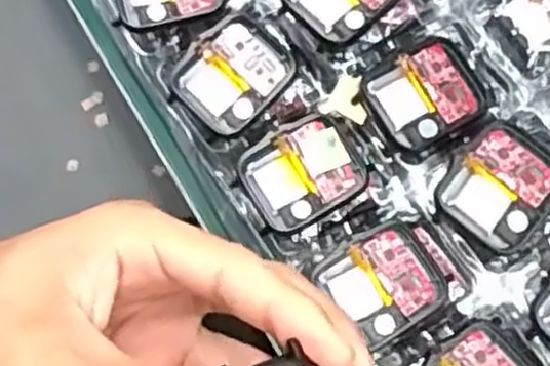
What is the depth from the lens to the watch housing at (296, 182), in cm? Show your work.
Edge pixels: (250, 200), (355, 142)
Actual span parallel to the image plane ≈ 4.5 cm
Span in pixels = sqrt((355 - 250)^2 + (200 - 142)^2) = 120 px
Focal length ≈ 790 px
Depth = focal length * actual span / span in pixels = 790 * 4.5 / 120 = 29.6 cm
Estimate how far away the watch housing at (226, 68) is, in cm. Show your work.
Edge pixels: (270, 36), (193, 115)
Actual span parallel to the image plane ≈ 4.3 cm
Span in pixels = sqrt((270 - 193)^2 + (115 - 36)^2) = 110 px
Depth = focal length * actual span / span in pixels = 790 * 4.3 / 110 = 30.9 cm
